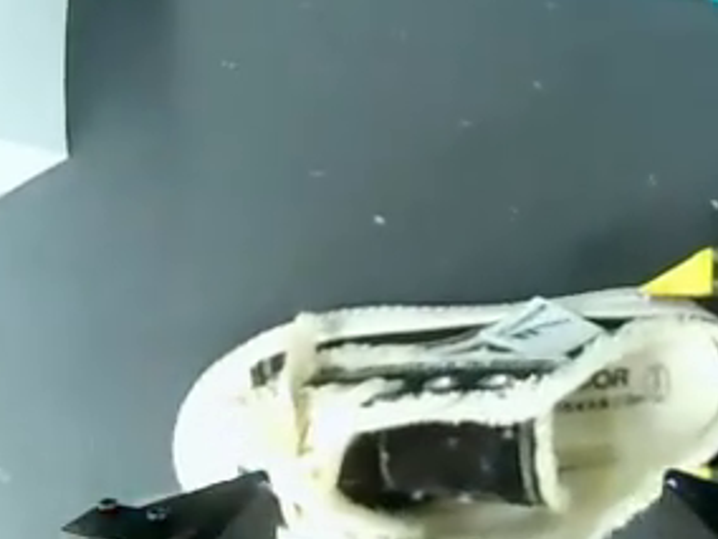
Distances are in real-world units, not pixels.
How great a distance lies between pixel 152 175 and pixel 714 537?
28.7 centimetres

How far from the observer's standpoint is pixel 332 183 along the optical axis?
25.7 cm

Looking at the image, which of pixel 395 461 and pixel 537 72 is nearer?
pixel 395 461

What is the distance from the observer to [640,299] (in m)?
0.20

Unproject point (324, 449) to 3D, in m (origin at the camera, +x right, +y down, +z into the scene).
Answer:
(-0.013, 0.061, 0.176)

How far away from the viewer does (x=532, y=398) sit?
143 millimetres

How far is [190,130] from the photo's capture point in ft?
0.89

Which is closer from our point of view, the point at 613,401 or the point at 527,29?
the point at 613,401

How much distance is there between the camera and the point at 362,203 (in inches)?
10.02

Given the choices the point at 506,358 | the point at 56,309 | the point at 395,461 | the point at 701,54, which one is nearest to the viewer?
the point at 506,358

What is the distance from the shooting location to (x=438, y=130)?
0.814 feet

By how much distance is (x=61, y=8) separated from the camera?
0.921 feet

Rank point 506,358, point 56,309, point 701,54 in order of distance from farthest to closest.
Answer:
point 56,309 → point 701,54 → point 506,358

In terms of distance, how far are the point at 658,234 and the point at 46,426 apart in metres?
0.37

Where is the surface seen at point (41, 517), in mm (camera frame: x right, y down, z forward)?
(-233, 164, 299)

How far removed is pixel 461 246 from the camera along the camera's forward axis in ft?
0.81

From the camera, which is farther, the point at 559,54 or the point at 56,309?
the point at 56,309

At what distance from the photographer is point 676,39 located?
225 millimetres

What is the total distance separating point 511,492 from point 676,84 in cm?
21.2

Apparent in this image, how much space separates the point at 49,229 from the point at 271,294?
0.513ft

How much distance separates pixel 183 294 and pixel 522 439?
184 millimetres

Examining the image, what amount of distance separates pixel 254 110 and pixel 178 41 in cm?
7.0

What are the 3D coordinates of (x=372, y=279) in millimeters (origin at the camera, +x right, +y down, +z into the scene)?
(7, 5, 253)
